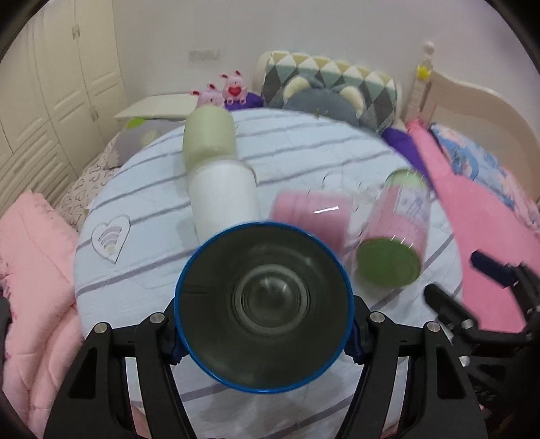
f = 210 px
Is a pale green cup visible? (yes/no) yes
Find the white cup and give the pixel. 224,206
